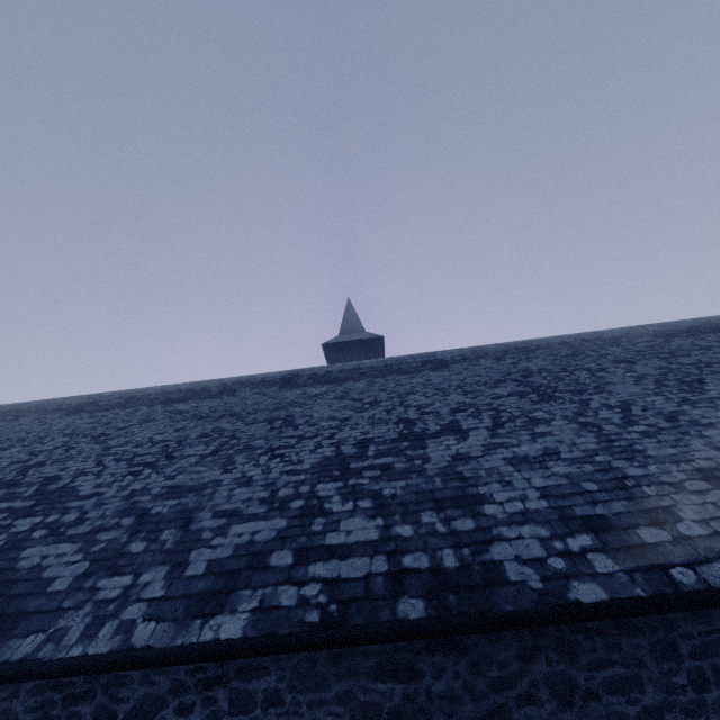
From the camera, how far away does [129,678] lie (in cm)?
420

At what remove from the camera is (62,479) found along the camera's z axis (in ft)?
26.1

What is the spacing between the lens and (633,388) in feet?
27.7

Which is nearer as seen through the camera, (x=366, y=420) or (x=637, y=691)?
(x=637, y=691)

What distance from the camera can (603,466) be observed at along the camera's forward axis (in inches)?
240

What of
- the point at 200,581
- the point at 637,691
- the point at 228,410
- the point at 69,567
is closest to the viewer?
the point at 637,691

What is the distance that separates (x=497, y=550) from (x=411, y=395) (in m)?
5.34

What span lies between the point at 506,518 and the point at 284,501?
365cm

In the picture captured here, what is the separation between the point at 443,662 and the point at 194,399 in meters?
10.4

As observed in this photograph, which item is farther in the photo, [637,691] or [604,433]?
[604,433]

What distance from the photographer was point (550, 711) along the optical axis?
3.82 metres

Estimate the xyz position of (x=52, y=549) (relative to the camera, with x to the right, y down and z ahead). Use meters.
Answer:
(-5.04, 3.11, 5.90)

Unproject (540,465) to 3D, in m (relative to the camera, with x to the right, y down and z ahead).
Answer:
(3.16, 1.84, 6.31)

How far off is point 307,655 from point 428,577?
1663 millimetres

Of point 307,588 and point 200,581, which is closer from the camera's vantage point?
point 307,588

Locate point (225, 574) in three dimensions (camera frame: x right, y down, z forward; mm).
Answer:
(-1870, 2981, 5008)

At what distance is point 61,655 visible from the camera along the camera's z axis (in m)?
4.21

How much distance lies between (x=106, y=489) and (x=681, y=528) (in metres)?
9.85

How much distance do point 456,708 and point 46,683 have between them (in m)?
4.75

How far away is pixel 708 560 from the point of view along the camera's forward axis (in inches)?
171

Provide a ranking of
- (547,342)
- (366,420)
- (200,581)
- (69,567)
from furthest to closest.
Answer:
(547,342), (366,420), (69,567), (200,581)

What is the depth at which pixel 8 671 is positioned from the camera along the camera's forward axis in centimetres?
414

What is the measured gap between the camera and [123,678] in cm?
421
